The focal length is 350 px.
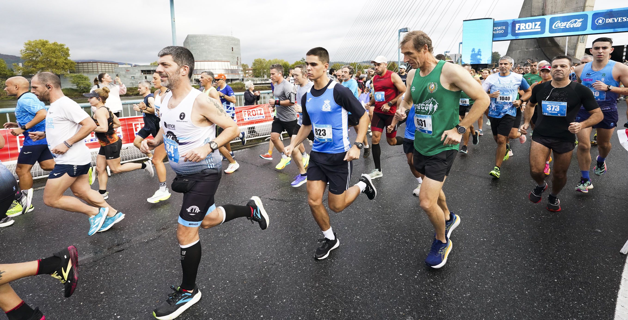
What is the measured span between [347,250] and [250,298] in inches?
44.5

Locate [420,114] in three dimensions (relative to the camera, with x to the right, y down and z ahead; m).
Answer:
(0.99, -0.43, 3.20)

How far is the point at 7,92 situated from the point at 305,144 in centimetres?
636

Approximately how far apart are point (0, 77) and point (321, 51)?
91.2 metres

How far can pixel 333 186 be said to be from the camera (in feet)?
10.9

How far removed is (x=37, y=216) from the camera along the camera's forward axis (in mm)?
4598

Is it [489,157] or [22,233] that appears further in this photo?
[489,157]

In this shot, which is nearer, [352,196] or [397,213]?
[352,196]

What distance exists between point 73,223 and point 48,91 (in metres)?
1.63

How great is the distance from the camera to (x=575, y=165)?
6.42m

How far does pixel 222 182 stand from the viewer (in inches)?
235

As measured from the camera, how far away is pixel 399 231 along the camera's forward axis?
151 inches

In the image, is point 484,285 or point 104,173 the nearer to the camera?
point 484,285

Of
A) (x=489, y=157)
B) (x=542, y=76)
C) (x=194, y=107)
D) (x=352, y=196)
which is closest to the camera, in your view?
(x=194, y=107)

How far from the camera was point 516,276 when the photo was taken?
291 centimetres

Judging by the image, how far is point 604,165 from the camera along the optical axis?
5.52m

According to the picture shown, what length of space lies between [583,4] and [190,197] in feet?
121

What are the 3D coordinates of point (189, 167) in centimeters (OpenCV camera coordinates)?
(-97, 6, 271)

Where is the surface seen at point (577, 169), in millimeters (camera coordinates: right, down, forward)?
(4727, 166, 6211)

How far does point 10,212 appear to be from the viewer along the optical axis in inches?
179

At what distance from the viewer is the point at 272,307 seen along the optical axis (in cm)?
260

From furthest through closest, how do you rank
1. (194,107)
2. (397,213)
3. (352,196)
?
1. (397,213)
2. (352,196)
3. (194,107)

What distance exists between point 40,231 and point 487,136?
10309mm
